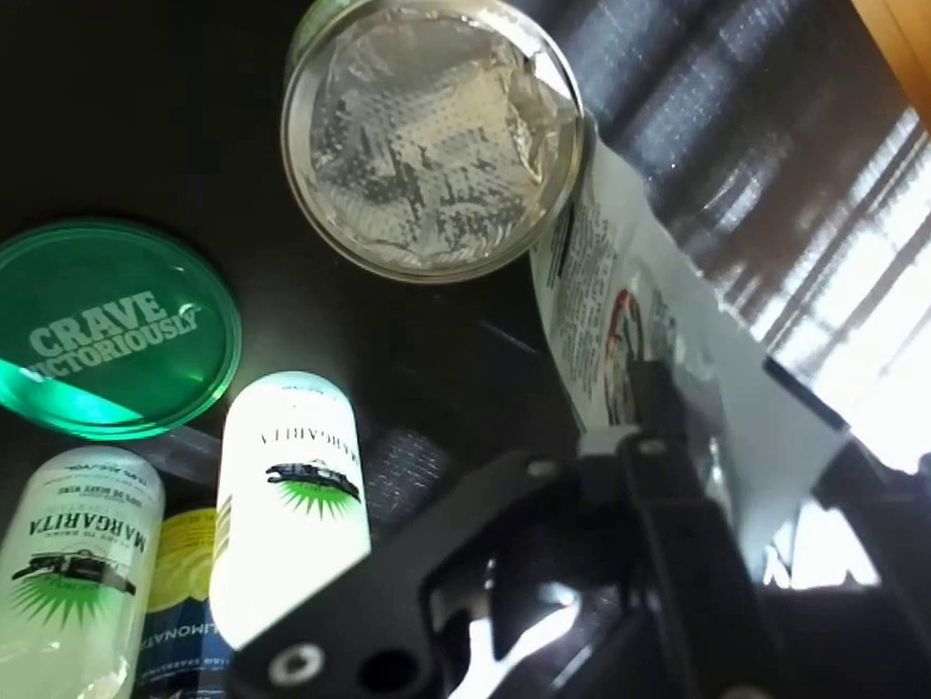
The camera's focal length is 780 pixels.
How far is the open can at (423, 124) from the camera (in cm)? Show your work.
True span ≈ 8.9 cm
Edge pixels: (284, 113), (584, 138)
Span in the image = sqrt((584 - 284)^2 + (138 - 113)^2) = 301 px
Depth = focal length * true span / span in the image = 780 * 8.9 / 301 = 23.1 cm
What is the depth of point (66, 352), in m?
0.279
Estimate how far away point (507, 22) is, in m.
0.226
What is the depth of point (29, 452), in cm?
30.1
